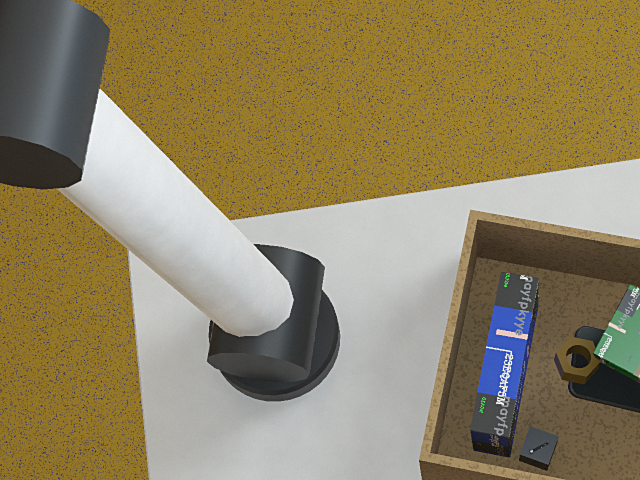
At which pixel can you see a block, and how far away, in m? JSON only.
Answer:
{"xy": [540, 454], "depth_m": 1.692}

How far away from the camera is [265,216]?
183.8 cm

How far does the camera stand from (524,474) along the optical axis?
1.600 meters

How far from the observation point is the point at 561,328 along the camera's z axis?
1.765 meters

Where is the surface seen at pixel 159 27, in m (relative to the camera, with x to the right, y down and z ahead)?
(-0.263, -0.348, 2.760)

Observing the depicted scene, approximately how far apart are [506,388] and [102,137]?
0.568 meters

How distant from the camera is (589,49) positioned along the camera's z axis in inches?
105.58

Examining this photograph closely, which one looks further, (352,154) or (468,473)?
(352,154)

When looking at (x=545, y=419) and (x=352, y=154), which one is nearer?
(x=545, y=419)

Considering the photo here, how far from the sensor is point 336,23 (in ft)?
8.974

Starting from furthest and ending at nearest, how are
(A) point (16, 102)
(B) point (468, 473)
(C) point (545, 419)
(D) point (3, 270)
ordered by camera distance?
(D) point (3, 270) > (C) point (545, 419) > (B) point (468, 473) > (A) point (16, 102)

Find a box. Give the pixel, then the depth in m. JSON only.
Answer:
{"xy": [505, 364], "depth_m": 1.664}

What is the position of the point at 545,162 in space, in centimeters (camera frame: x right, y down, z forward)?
(35.1, -12.1, 262.5)

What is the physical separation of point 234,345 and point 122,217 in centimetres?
32.2

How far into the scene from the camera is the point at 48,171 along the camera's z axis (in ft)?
4.006

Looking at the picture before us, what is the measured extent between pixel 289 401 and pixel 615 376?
340 millimetres

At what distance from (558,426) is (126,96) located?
121.4cm

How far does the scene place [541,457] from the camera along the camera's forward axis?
5.547 feet

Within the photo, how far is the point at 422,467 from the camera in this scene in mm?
1643
